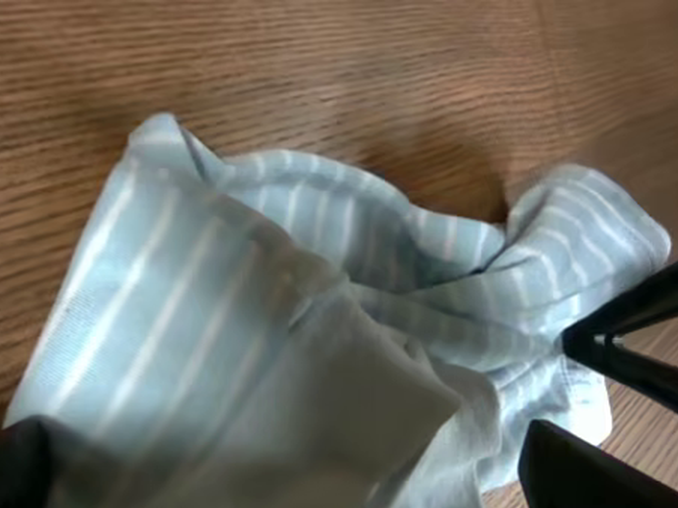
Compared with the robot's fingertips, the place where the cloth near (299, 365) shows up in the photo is higher.
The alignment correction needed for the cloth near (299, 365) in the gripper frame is 3 mm right and 12 mm up.
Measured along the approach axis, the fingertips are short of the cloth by 10 mm.
